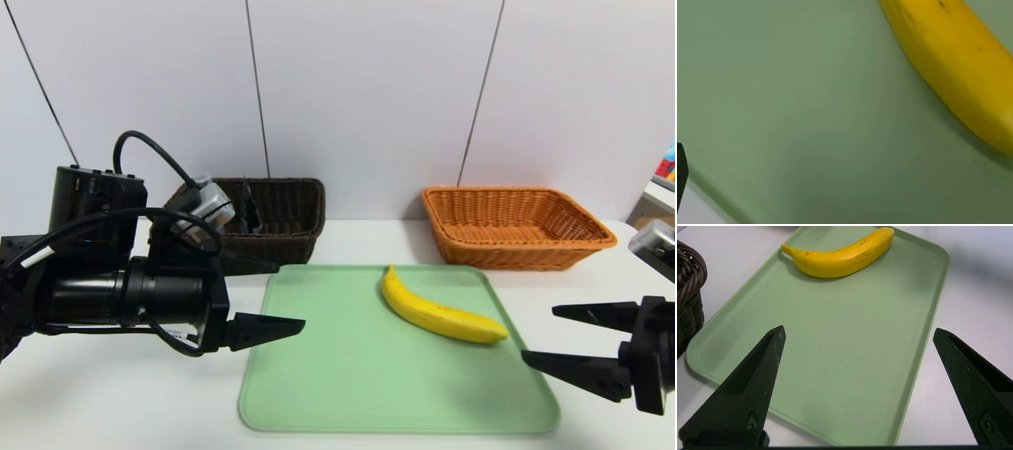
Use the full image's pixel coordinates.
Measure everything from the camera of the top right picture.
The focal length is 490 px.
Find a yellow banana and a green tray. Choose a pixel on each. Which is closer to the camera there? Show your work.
Yellow banana: pixel (953, 34), depth ≈ 23.0 cm
Green tray: pixel (721, 56), depth ≈ 29.4 cm
Depths: 23.0 < 29.4
Closer: yellow banana
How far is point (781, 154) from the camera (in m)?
0.267
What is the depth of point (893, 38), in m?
0.276
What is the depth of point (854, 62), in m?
0.276
